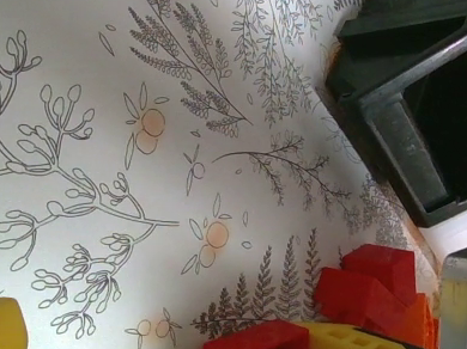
Splitting the image down the middle, would the right piece hold more or less of the black bin at pixel (448, 120) than the left piece?
more
Which side of the frame should the arm head for if it wants to touch the black bin at pixel (448, 120): right or left?
right
